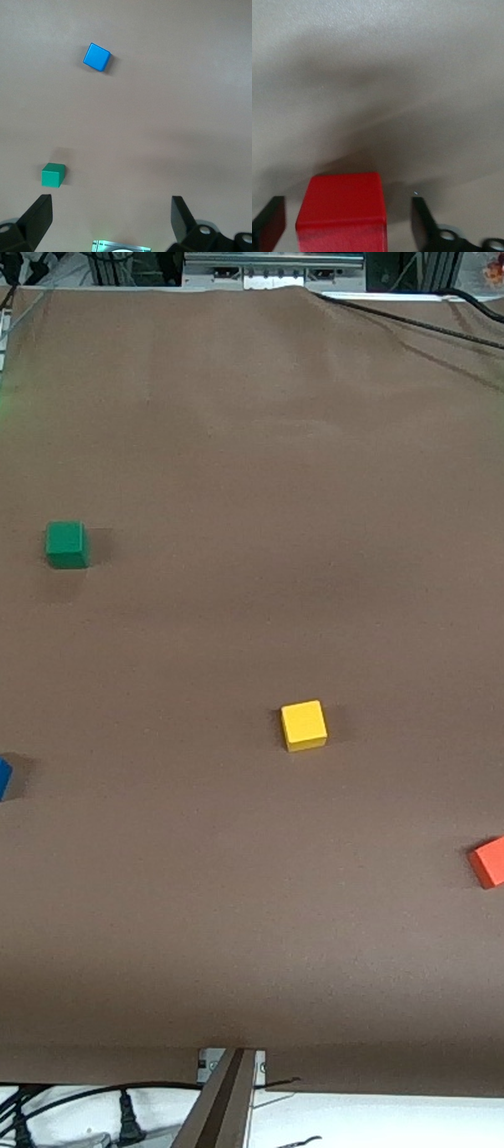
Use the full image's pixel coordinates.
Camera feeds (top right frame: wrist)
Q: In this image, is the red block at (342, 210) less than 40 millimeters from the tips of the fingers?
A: yep
